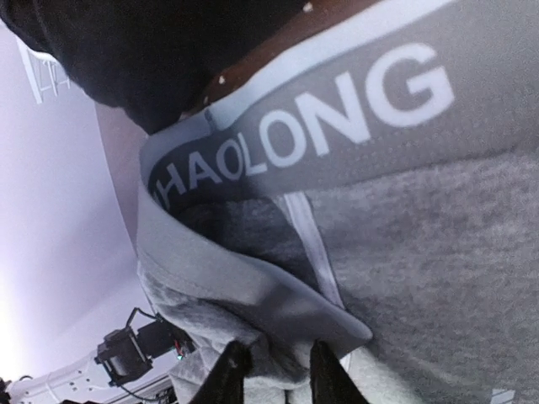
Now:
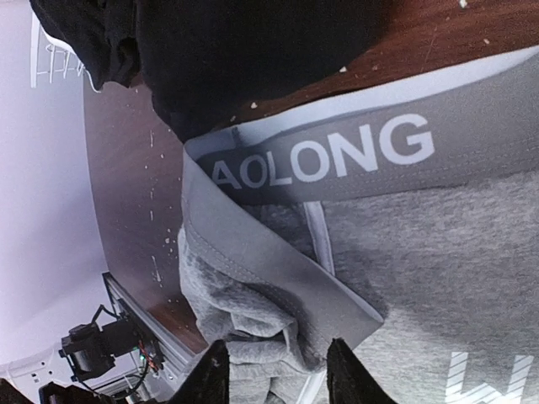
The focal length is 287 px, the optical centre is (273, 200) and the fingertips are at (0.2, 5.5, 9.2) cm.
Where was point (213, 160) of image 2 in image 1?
[186, 152]
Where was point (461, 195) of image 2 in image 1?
[507, 169]
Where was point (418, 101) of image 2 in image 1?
[416, 23]
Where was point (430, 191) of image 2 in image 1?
[456, 165]
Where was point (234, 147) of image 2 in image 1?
[209, 133]
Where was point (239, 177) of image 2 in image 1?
[217, 168]
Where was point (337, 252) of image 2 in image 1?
[334, 259]
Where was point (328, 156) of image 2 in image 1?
[301, 129]
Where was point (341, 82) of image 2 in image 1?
[309, 22]
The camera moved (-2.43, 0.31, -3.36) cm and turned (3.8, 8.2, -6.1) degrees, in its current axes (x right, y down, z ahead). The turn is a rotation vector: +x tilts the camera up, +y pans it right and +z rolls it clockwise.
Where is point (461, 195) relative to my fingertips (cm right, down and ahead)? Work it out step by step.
Same point in image 1: (507, 169)
Lens distortion: noticeable, but triangulation still works here
With the camera's turn undone = (507, 169) rotated by (-3.8, -8.2, 6.1) degrees = (446, 211)
Shift in y = 211 − 195 = 16 px
Pixels from centre = 211 − 200 = 11 px
Depth = (focal length × move down − pixels from centre × move ahead) / shift = (287 × 0.31 − 11 × (-3.36)) / 16 = (88.97 − (-36.96)) / 16 = 125.93 / 16 = 7.9 cm
Right of the camera ≈ 6.1 cm
Down from the camera ≈ -0.1 cm
From the fingertips = (right, down, depth) − fingertips = (6.1, -0.1, 7.9) − (0.2, 5.5, 9.2) = (5.9, -5.6, -1.3) cm
Between the fingers? no
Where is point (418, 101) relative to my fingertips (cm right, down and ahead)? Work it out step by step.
Same point in image 1: (416, 23)
Lens distortion: noticeable, but triangulation still works here
With the camera's turn undone = (416, 23) rotated by (-3.8, -8.2, 6.1) degrees = (379, 70)
Shift in x = 379 − 418 = -39 px
Pixels from centre = 379 − 273 = 106 px
Depth = (focal length × move right − pixels from centre × move ahead) / shift = (287 × (-2.43) − 106 × (-3.36)) / (-39) = (-697.41 − (-356.16)) / (-39) = -341.25 / (-39) = 8.8 cm
Right of the camera ≈ 5.1 cm
Down from the camera ≈ -3.4 cm
From the fingertips = (right, down, depth) − fingertips = (5.1, -3.4, 8.8) − (0.2, 5.5, 9.2) = (4.9, -8.9, -0.4) cm
Between the fingers? no
